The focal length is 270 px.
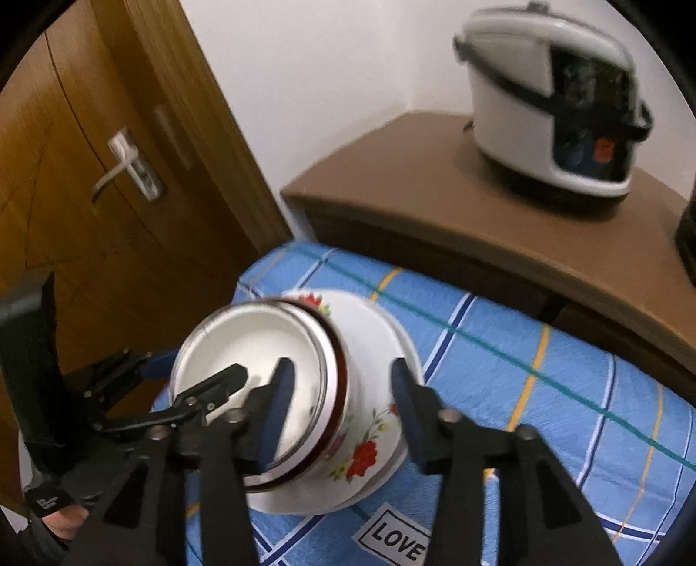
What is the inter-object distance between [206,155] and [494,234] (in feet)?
1.063

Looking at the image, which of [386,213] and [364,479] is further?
[386,213]

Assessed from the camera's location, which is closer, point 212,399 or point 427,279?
point 212,399

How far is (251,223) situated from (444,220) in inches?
10.01

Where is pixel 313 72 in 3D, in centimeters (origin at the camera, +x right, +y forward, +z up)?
(-4.2, 30.0, 34.6)

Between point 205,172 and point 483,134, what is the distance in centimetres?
33.0

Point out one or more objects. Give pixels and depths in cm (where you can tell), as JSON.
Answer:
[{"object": "wooden door", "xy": [87, 218]}, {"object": "blue cloth", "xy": [544, 392], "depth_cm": 14.9}]

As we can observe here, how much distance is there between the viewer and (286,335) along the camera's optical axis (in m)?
0.162

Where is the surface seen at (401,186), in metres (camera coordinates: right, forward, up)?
(0.072, 0.286, 0.129)

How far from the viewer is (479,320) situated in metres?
0.206

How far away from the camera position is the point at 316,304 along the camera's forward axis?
0.226 m

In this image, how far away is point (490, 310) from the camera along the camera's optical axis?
0.687 ft

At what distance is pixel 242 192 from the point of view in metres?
0.317

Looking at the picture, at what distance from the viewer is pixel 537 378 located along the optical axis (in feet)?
0.518

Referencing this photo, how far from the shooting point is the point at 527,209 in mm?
210

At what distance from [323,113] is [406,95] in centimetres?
27.1

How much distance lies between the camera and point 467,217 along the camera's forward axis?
0.225m

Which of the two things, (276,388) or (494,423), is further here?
(494,423)
